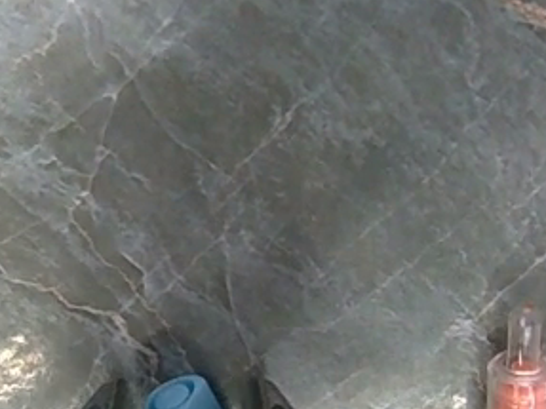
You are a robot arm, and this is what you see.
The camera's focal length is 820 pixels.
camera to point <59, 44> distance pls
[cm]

12.3

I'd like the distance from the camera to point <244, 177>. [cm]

13.4

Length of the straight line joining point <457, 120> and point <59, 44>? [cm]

6.3

